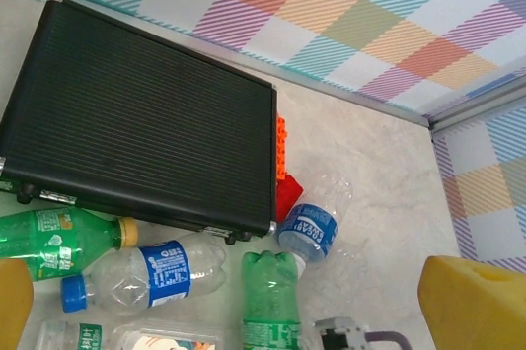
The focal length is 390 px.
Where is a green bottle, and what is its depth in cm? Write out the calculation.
Pixel: (59, 242)
Edges: (34, 210), (39, 279)
Span in pixels = √((39 − 34)² + (279 − 210)²) = 69 px
True span ≈ 5.7 cm
Depth = focal length × true span / span in pixels = 390 × 5.7 / 69 = 32.2 cm
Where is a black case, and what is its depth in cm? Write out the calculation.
Pixel: (124, 123)
Edges: (14, 89), (274, 188)
Span in pixels = √((274 − 14)² + (188 − 89)²) = 278 px
True span ≈ 29.1 cm
Depth = focal length × true span / span in pixels = 390 × 29.1 / 278 = 40.8 cm
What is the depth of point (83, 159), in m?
0.356
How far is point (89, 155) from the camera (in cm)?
36.1
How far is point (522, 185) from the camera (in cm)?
70.8
